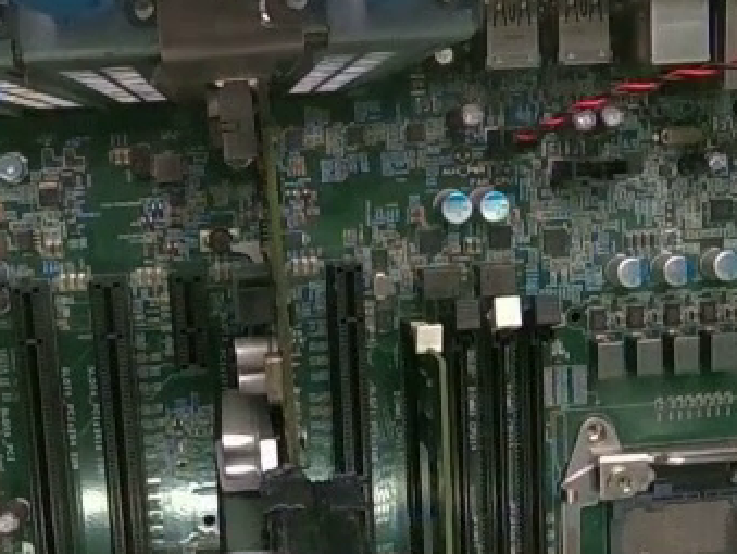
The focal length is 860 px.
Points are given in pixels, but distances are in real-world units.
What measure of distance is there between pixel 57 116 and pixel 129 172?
23 millimetres

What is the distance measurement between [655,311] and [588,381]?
2.6 centimetres

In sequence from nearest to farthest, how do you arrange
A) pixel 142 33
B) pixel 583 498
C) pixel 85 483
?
pixel 142 33, pixel 85 483, pixel 583 498

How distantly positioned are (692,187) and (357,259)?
3.65 inches

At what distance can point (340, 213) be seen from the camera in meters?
0.226

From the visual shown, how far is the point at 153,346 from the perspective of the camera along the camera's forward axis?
22.3 cm

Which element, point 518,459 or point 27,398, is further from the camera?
point 518,459

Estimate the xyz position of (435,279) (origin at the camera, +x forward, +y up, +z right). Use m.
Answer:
(0.229, 0.000, 0.017)

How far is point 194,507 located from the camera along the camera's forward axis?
0.231 m

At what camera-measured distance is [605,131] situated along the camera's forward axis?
232 millimetres

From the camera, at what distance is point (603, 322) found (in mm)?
241

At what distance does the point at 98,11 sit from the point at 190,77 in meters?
0.021

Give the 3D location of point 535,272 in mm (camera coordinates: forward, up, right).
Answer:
(237, 1, 44)

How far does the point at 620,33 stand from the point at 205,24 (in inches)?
5.52

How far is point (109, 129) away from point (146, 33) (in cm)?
11.1

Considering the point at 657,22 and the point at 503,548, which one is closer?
the point at 657,22

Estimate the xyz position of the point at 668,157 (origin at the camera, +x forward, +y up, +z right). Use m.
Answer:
(0.238, 0.032, 0.080)

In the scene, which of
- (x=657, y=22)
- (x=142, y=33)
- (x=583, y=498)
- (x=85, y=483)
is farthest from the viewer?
(x=583, y=498)

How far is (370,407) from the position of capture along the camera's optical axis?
23.3 centimetres

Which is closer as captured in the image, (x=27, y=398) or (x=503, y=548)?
(x=27, y=398)

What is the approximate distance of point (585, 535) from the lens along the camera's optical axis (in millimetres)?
249

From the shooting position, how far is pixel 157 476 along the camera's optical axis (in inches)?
8.99

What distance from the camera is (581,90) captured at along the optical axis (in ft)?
0.760
